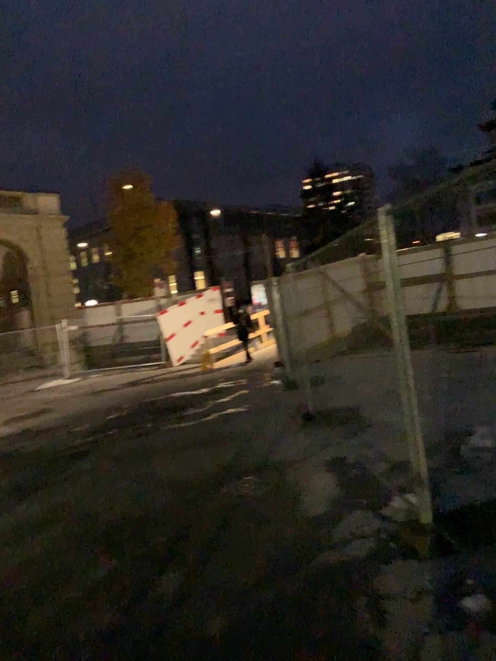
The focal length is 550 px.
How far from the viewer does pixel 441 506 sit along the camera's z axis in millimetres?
3104

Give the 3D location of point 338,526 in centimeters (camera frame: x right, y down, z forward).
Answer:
(60, 134, 361)

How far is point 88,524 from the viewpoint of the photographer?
14.2ft

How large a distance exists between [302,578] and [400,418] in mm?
1146

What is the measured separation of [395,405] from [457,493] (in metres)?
0.97

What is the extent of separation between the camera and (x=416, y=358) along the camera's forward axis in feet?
10.2

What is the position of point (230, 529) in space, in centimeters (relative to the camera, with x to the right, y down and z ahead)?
(-12, 145, 387)

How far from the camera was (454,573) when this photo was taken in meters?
2.83

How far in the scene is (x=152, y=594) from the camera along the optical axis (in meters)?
3.08

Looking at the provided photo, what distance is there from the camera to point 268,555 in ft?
11.1

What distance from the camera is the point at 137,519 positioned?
14.1 feet

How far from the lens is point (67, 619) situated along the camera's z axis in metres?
2.95

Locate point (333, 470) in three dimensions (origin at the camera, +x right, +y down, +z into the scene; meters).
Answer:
(0.74, 1.26, 4.73)

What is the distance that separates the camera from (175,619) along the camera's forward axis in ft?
9.16
